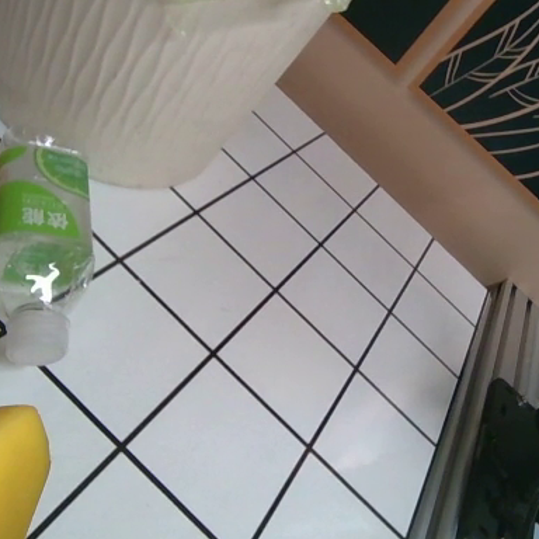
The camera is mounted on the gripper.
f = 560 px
- The green-labelled bottle at [40, 230] — how far ahead of the fingertips along the approach axis? In metres, please. Leave out the unit.
= 0.226
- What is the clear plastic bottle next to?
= A ribbed, off-white bin
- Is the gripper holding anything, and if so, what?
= No, nothing visible
- With 0.8 m more along my pointing direction, would I still be short of the bin at [145, 62]?
= No.
- gripper has to go left to reach the bin at [145, 62]?
= Yes.
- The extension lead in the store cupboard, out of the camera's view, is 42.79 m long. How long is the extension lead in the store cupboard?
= 42.79 m
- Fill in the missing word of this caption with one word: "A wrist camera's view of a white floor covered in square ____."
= tiles
